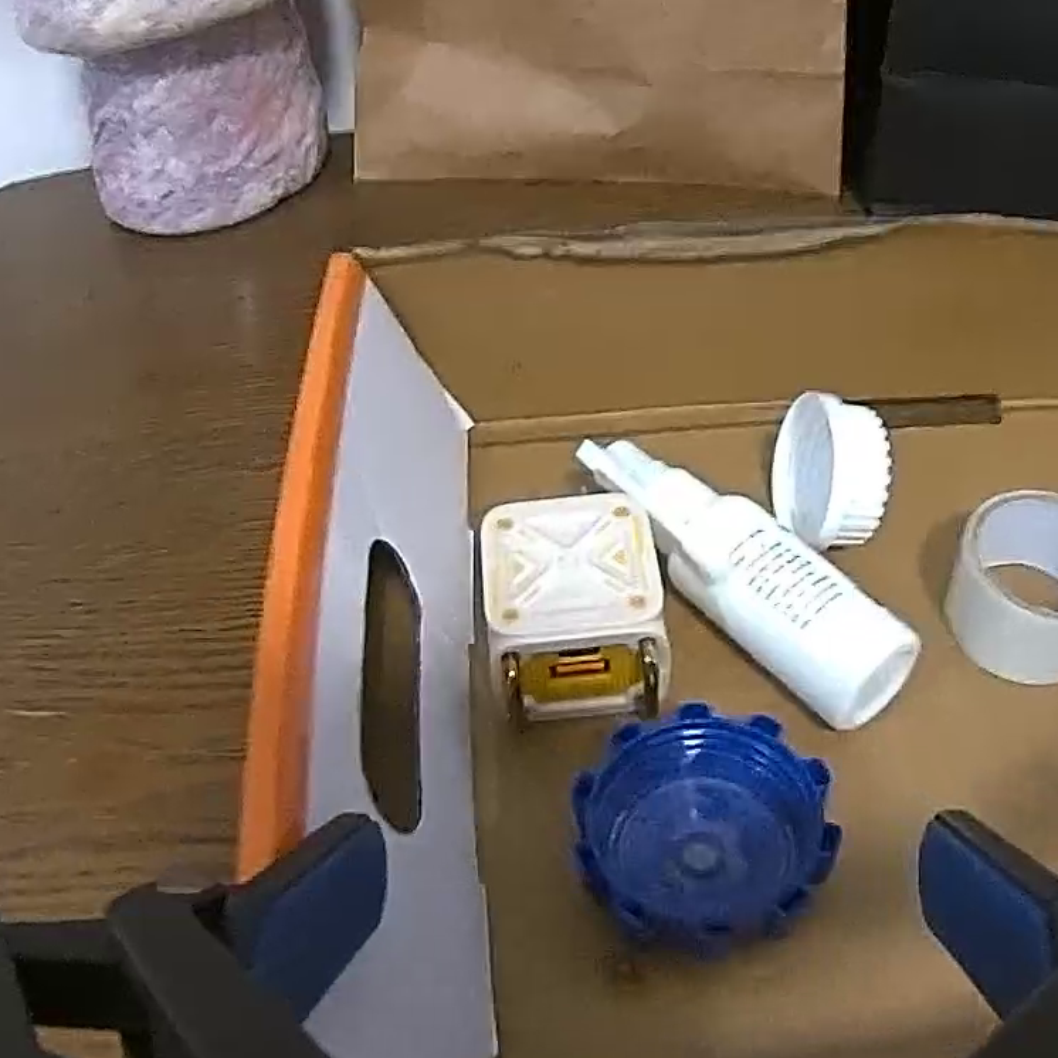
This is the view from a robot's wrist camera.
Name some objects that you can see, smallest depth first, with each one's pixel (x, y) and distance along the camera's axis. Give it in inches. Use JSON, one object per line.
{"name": "blue plastic cap", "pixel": [701, 831], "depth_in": 8.2}
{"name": "white plastic bottle", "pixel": [838, 651], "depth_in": 9.0}
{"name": "white cube", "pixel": [573, 587], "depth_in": 9.1}
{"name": "white bottle cap", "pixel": [830, 480], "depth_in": 10.0}
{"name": "white bottle cap", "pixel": [672, 499], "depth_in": 10.1}

